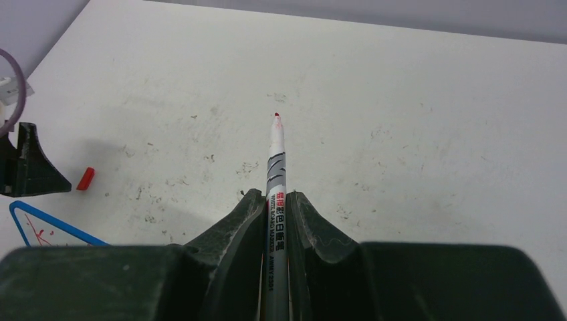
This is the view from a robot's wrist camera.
range to the spot at pixel (392, 192):
411 millimeters
the spot at pixel (317, 111) observed depth:
490 millimeters
distance camera to the spot at pixel (499, 71):
466 millimeters
the spot at pixel (450, 237) camera depth:
374 millimeters
the spot at pixel (49, 205) camera distance:
496 millimeters
spatial distance the spot at pixel (450, 237) to the spot at pixel (49, 205):
633 millimeters
